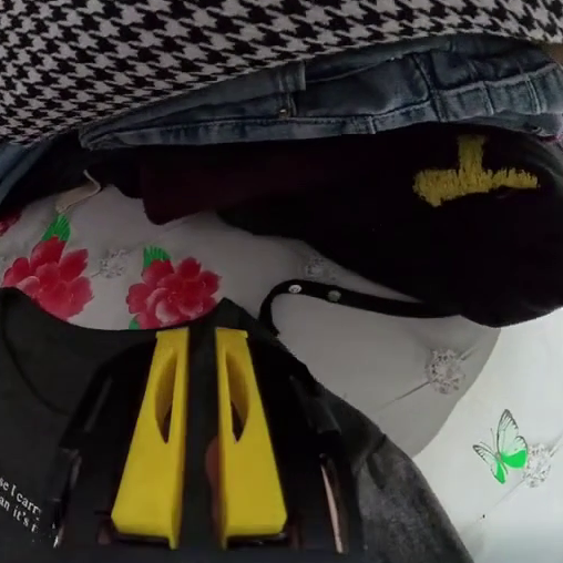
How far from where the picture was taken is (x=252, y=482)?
0.061 meters

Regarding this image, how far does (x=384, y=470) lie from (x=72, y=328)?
0.287 m

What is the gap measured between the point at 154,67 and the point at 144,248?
201 mm

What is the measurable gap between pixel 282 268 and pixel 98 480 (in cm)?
22.9

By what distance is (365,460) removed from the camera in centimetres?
18.1

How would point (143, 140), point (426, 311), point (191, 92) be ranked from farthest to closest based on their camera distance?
point (426, 311), point (143, 140), point (191, 92)

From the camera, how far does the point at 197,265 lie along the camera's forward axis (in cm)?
27.4

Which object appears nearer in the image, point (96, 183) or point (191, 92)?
point (191, 92)

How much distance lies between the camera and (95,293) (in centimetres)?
26.4

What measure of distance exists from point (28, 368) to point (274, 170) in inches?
11.15

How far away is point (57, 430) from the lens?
0.634 feet

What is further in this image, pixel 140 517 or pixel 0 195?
pixel 0 195

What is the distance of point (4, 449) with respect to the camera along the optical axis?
176 millimetres

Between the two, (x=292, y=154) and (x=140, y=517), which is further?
(x=292, y=154)

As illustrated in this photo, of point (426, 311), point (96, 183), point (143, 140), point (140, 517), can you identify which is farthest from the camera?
point (96, 183)

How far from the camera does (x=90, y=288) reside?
10.51 inches

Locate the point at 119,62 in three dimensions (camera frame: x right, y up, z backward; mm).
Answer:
(-61, 100, -108)

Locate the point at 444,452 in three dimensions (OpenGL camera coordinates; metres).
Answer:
(0.129, -0.115, -0.198)

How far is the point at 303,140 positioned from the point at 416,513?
0.820ft

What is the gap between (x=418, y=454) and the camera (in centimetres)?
19.8

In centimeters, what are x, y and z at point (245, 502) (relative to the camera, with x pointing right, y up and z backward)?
(-0.5, -4.7, -5.6)

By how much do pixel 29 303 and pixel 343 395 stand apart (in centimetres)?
31.9

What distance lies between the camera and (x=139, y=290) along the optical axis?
10.38 inches
